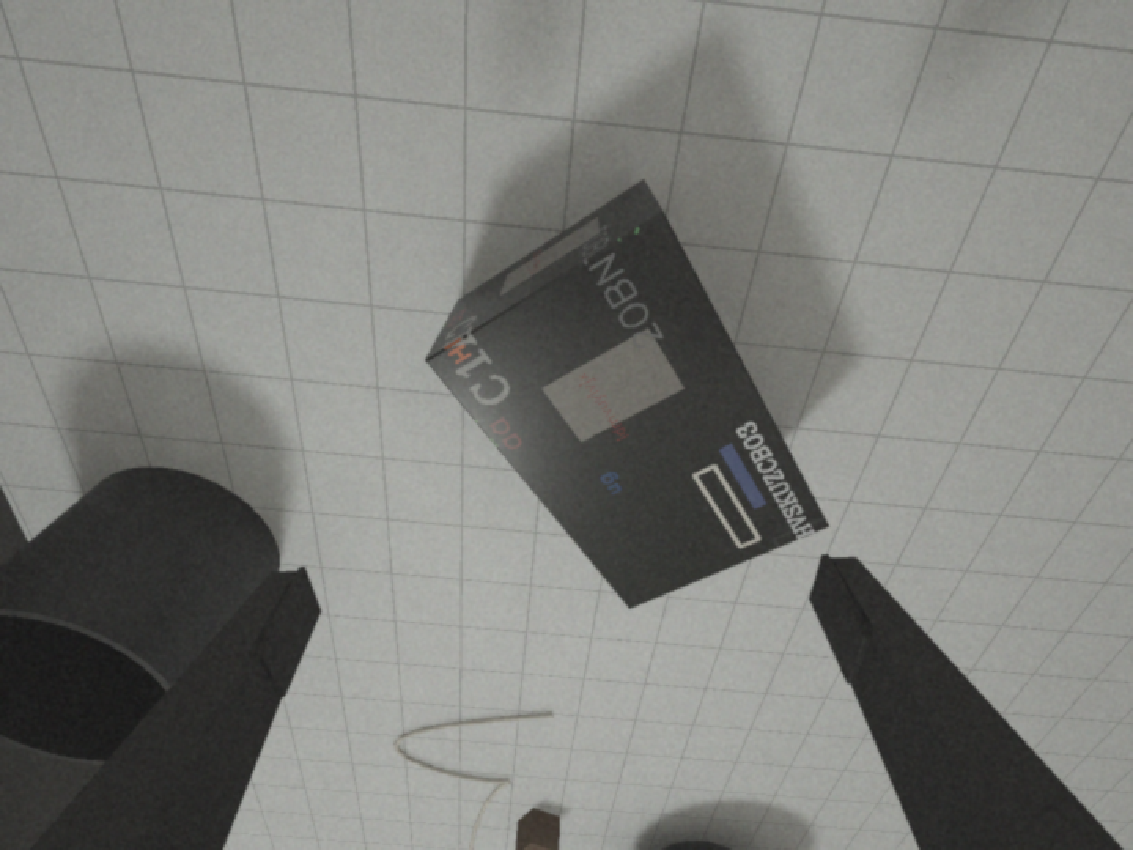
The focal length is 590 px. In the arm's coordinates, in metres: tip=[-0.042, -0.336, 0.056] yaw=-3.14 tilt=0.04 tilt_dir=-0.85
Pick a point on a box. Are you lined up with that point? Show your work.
Box: pixel (627, 403)
Spot straight below the gripper: (568, 427)
Offset right in the image ≈ 0.018 m
Offset up in the image ≈ 0.008 m
Image right, in the arm's axes = (cos(yaw), sin(yaw)) = (cos(-3.14), sin(-3.14)) = (-1.000, -0.002)
Image up, in the arm's axes = (-sin(yaw), cos(yaw)) = (0.002, -1.000)
Move = offset right · image right + offset up · image up = 0.018 · (-1.000, -0.002) + 0.008 · (0.002, -1.000) = (-0.018, -0.008) m
New position = tip + move = (-0.042, -0.336) + (-0.018, -0.008) = (-0.060, -0.344) m
Length of the move = √((-0.018)² + (-0.008)²) = 0.01970 m
Lined up (within 0.02 m)? 0.01970 < 0.02, so yes
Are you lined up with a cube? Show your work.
Cube: pixel (538, 831)
Spot straight below the gripper: (568, 427)
Offset right in the image ≈ -0.031 m
Offset up in the image ≈ -0.342 m
Image right, in the arm's axes = (cos(yaw), sin(yaw)) = (cos(-3.14), sin(-3.14)) = (-1.000, -0.002)
Image up, in the arm's axes = (-sin(yaw), cos(yaw)) = (0.002, -1.000)
Move = offset right · image right + offset up · image up = -0.031 · (-1.000, -0.002) + (-0.342) · (0.002, -1.000) = (0.030, 0.342) m
New position = tip + move = (-0.042, -0.336) + (0.030, 0.342) = (-0.012, 0.006) m
Length of the move = √(0.030² + 0.342²) = 0.343 m
Lined up (within 0.02 m)? 0.343 ≥ 0.02, so no
